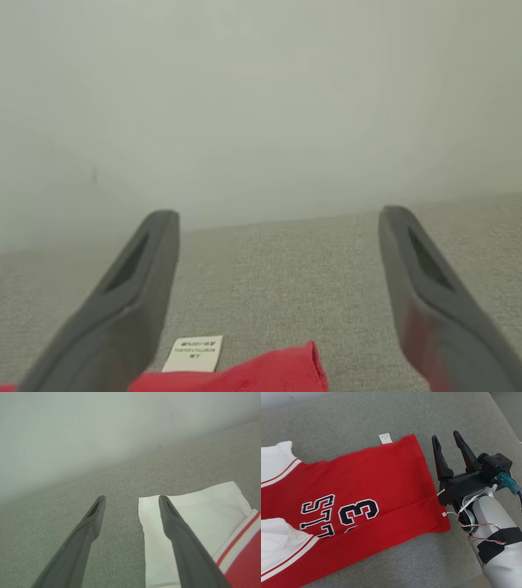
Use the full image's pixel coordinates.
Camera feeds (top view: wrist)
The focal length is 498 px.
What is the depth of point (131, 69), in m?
0.46
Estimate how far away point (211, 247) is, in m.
0.37
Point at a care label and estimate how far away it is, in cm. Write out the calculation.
Pixel: (195, 353)
Edges: (169, 353), (220, 353)
Size in the image = 220 − 169 = 51 px
Physical size ≈ 2.7 cm
Depth = focal length × physical size ÷ size in the image = 498 × 2.7 ÷ 51 = 26.4 cm
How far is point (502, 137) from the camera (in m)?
0.50
